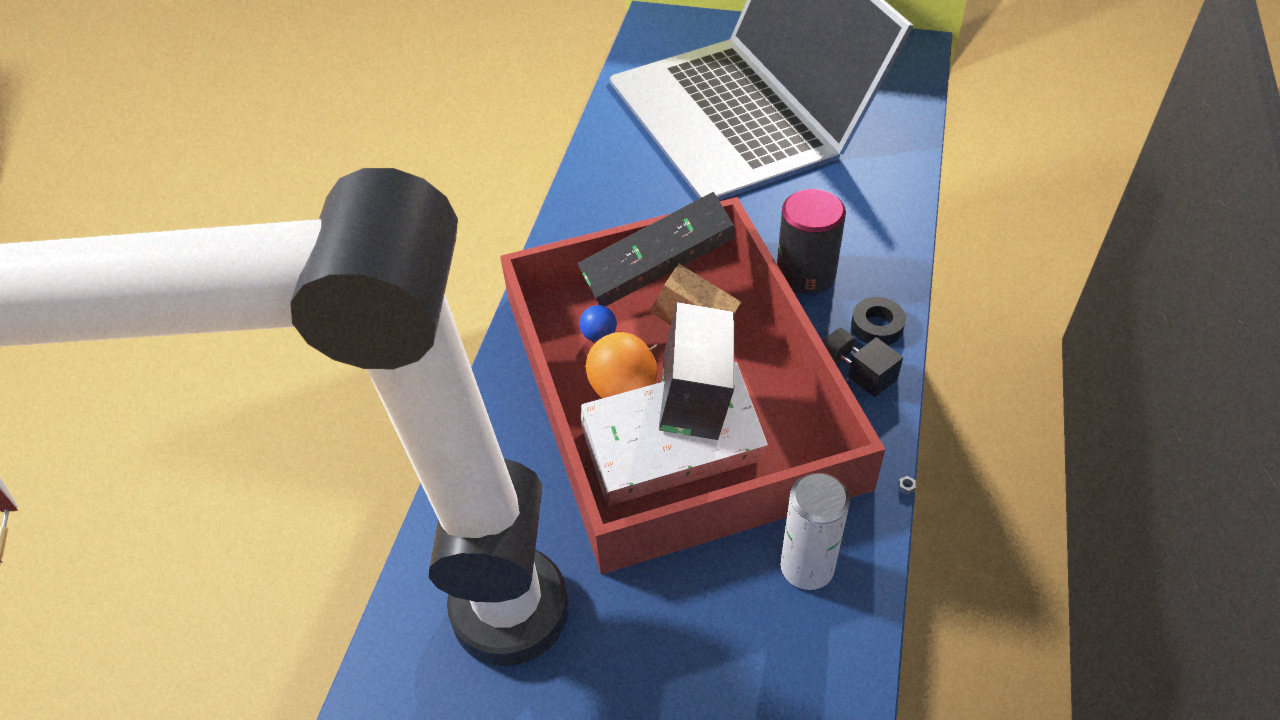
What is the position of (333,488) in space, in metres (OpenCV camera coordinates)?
(-0.565, 0.237, 1.918)

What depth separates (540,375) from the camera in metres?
1.114

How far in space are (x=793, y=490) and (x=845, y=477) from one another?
0.131 metres

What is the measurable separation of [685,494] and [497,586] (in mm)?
278

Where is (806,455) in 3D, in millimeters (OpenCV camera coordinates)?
(179, 103, 1117)

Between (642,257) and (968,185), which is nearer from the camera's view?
(642,257)

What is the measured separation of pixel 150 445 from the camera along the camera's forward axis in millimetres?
1996

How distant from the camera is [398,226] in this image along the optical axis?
624mm

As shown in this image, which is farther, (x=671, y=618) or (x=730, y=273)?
(x=730, y=273)

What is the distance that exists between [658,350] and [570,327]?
11.2 cm

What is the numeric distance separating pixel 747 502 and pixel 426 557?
1.082 feet

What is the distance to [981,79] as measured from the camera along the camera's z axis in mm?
2650

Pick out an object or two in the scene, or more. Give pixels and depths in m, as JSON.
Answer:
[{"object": "plug", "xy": [840, 345], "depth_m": 1.184}]

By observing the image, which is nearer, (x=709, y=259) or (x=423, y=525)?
(x=423, y=525)

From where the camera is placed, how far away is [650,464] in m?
1.042

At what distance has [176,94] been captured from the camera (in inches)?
107.41

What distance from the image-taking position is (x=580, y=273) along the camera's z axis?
1.277 meters

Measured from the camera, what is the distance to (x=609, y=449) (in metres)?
1.046
